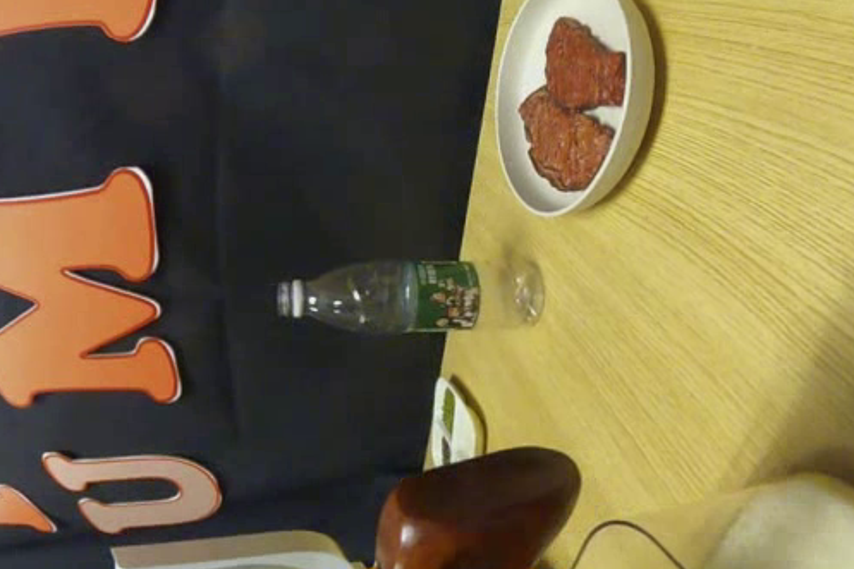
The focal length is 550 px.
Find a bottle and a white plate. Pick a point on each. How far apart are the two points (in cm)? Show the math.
Bottle: pixel (404, 296), depth ≈ 43.6 cm
White plate: pixel (523, 90), depth ≈ 43.6 cm
Offset across the image ≈ 22.7 cm
Depth offset = 43.6 − 43.6 = 0.0 cm
Distance = √(offset across the image² + depth offset²) = √(22.7² + 0.0²) = 22.7 cm
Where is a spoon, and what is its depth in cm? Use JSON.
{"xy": [473, 540], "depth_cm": 8.3}
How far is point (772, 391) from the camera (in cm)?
23.0
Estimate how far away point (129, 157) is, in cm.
55.3
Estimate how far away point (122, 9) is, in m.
0.451
